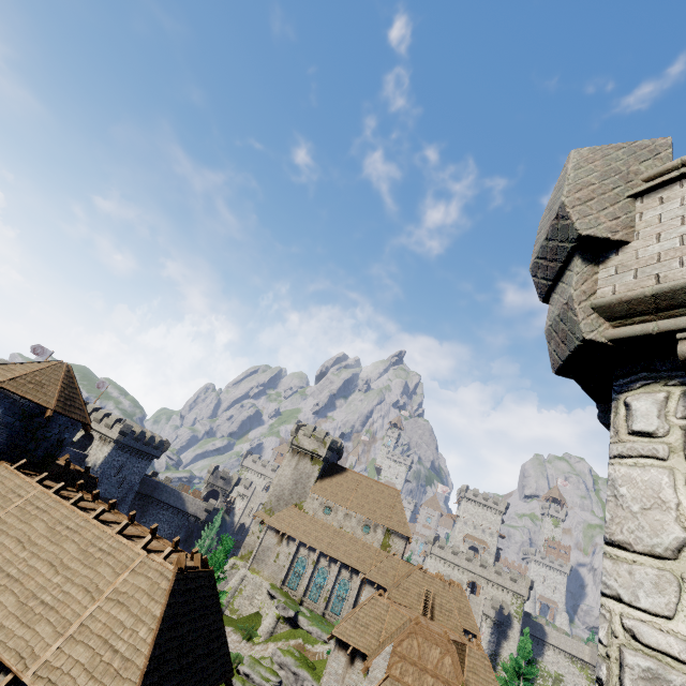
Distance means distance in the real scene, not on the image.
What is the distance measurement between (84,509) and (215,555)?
7086 millimetres

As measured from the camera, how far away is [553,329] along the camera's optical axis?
447 centimetres

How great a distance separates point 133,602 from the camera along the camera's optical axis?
11234mm

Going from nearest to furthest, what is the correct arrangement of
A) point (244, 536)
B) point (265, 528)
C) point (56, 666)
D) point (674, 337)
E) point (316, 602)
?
point (674, 337), point (56, 666), point (316, 602), point (265, 528), point (244, 536)

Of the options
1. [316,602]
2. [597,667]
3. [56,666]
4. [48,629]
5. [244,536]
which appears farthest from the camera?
[244,536]

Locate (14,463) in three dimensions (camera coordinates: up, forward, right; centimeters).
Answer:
(-570, 1620, -1552)

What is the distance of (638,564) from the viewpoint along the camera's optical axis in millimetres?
2797

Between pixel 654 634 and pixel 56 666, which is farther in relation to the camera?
pixel 56 666

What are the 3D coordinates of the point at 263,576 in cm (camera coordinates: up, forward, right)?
(-2984, 4391, -1022)

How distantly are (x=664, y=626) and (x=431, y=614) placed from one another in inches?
1411

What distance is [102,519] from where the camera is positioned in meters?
14.2

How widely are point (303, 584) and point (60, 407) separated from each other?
124 feet

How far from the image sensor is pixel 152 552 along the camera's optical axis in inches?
531

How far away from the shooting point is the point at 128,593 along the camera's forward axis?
37.6 ft

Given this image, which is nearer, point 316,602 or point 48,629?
point 48,629

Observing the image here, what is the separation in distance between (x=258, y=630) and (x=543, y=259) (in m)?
46.3

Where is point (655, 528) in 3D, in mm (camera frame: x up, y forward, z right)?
(-1539, 2838, 2585)

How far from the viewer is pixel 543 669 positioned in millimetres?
70375

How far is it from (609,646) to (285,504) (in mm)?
53703

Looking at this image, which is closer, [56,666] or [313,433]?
[56,666]

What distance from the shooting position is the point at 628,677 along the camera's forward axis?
8.24 ft

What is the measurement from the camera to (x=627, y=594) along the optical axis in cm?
277

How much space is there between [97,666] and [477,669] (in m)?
26.2
